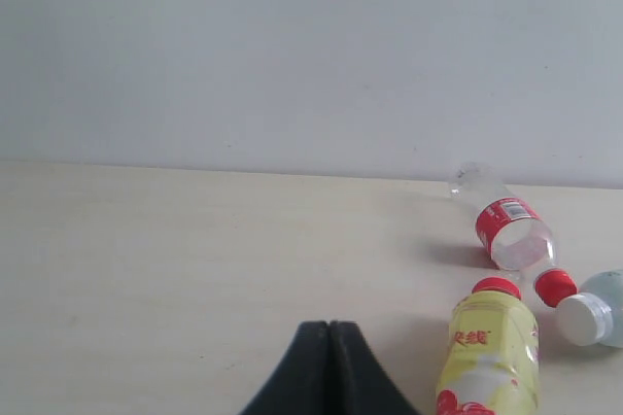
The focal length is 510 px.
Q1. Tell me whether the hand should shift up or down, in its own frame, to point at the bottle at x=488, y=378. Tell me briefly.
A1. You'd move down.

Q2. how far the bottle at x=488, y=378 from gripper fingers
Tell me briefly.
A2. I estimate 22.3 cm.

